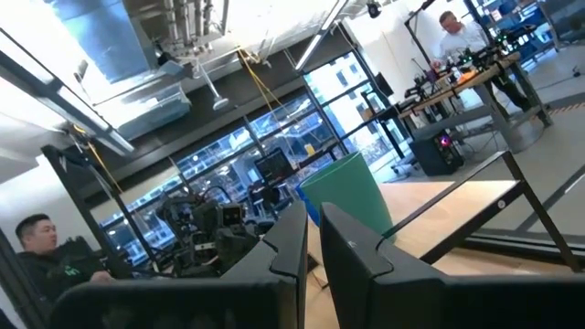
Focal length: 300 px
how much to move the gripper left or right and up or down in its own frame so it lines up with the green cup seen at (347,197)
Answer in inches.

1.8 inches right, 3.2 inches down.

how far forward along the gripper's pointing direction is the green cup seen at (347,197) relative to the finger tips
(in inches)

About 6.7 inches.

